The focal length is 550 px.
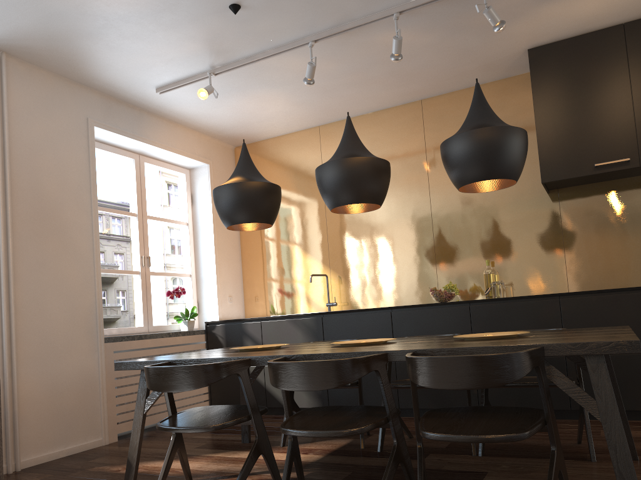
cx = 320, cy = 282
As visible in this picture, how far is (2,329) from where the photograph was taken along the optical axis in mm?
3561

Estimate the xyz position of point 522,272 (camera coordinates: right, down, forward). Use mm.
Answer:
(1707, -74, 4682)

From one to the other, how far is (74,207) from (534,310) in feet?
11.4

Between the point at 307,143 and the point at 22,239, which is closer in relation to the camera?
the point at 22,239

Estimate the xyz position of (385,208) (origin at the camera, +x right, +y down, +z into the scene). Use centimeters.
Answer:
(62, -70, 527)

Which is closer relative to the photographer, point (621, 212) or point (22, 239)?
point (22, 239)

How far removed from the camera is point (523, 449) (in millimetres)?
3163

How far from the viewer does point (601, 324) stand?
377 cm

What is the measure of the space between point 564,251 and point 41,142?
4.11 meters

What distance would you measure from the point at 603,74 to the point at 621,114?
12.9 inches

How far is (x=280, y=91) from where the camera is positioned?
4717 millimetres

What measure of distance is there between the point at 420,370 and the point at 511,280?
306cm

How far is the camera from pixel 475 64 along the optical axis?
4.48 m

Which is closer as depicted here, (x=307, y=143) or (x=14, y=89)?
(x=14, y=89)

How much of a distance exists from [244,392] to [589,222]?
10.8ft

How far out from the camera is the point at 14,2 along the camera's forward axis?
3.20 meters

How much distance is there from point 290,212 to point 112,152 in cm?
181

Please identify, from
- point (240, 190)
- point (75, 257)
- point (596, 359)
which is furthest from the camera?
point (75, 257)

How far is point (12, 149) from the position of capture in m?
3.77

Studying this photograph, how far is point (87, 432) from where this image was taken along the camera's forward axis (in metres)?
4.08

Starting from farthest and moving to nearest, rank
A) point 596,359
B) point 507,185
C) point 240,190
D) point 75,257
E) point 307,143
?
point 307,143 → point 75,257 → point 240,190 → point 507,185 → point 596,359

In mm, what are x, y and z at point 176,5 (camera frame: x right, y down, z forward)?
(-872, -1676, 3360)

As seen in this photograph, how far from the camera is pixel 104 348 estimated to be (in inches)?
168
